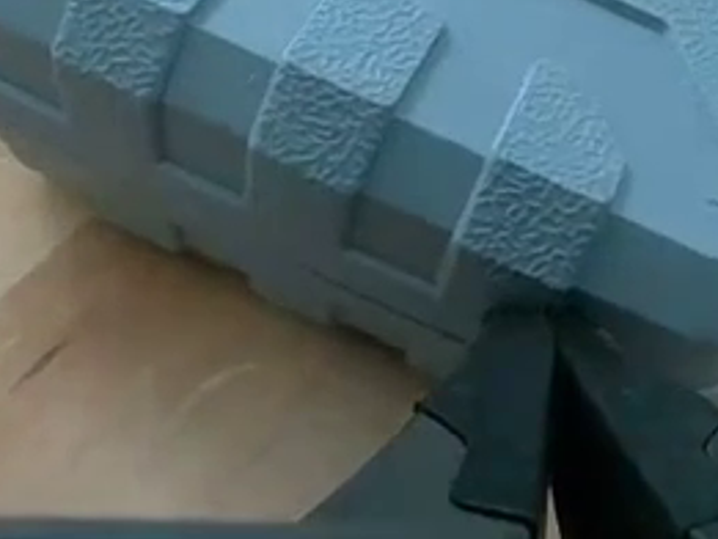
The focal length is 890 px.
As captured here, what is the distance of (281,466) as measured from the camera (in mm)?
141

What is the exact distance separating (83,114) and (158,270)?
0.042m

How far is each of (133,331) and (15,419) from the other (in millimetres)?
21

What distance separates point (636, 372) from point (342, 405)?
0.070 m

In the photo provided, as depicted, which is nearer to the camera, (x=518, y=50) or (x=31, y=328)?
(x=518, y=50)

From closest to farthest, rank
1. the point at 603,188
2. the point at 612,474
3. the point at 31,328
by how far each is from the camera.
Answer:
the point at 612,474 < the point at 603,188 < the point at 31,328

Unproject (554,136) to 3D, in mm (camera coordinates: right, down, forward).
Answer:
(23, -16, 101)

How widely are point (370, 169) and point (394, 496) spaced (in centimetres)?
4.9

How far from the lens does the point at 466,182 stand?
0.332 feet

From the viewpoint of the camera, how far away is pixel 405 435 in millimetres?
73

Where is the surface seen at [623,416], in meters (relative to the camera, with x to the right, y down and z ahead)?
(0.022, 0.012, 0.074)

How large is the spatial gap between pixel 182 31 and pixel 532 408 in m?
0.061

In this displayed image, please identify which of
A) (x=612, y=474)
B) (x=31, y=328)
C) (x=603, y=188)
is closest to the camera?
(x=612, y=474)

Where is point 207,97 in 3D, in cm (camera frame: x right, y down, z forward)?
(-1.8, -2.1, 10.8)

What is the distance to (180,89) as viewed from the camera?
108mm

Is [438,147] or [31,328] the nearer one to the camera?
[438,147]

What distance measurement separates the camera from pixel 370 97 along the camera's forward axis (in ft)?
0.332

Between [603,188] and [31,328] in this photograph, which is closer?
[603,188]

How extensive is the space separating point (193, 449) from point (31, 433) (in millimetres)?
24

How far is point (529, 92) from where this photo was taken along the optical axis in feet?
0.342

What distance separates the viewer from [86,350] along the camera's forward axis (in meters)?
0.147

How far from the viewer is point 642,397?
0.255 feet

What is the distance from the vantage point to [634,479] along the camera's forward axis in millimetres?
67
